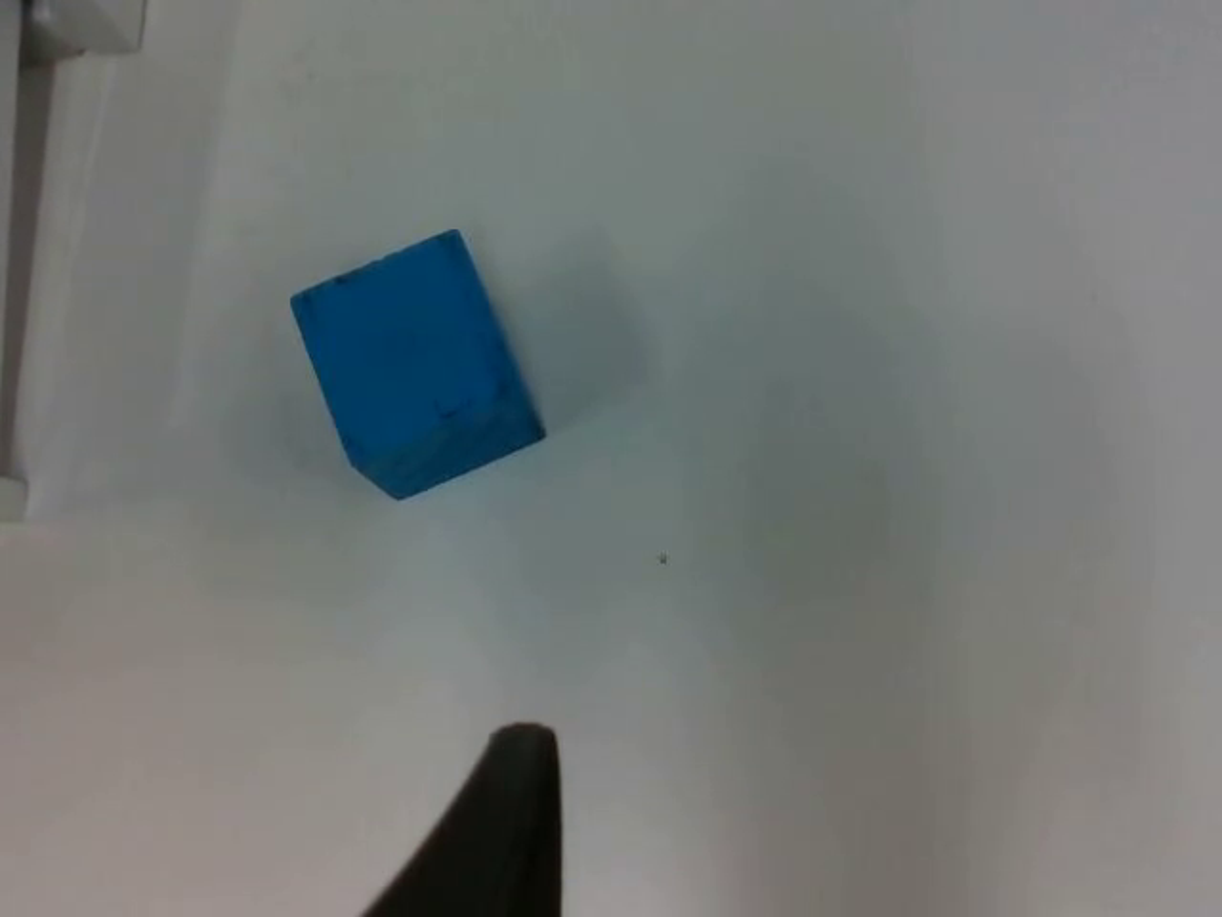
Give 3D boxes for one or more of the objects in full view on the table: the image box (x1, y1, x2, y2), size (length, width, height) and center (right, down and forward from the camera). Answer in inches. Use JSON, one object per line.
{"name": "blue cube", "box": [292, 231, 544, 499], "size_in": [2.0, 1.9, 2.0], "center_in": [-2.0, -0.9, 12.9]}

